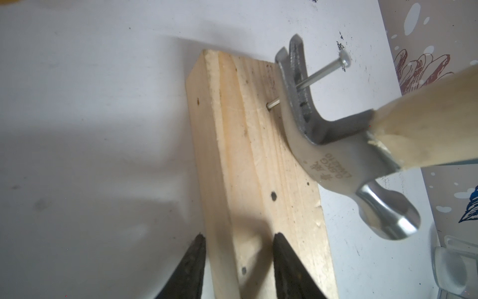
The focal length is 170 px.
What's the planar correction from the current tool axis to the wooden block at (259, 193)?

Shift 1.2 centimetres to the right and 2.2 centimetres up.

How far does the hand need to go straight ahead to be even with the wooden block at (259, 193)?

Something like 1.2 centimetres.

